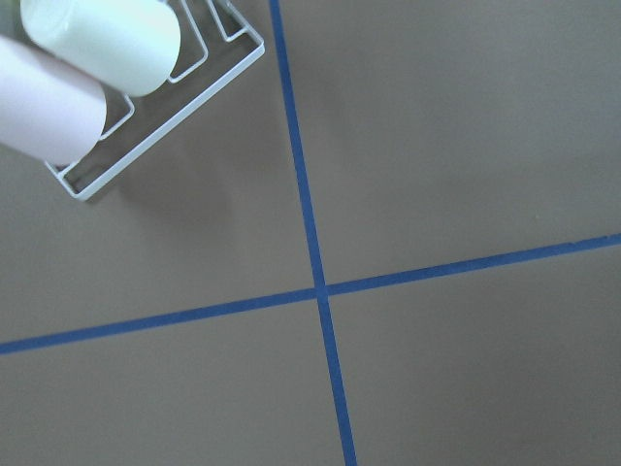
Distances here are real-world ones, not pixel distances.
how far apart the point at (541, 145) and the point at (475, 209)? 9.0 centimeters
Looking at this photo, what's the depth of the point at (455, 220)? 41.4 centimeters
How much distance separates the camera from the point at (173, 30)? 33.7 centimeters
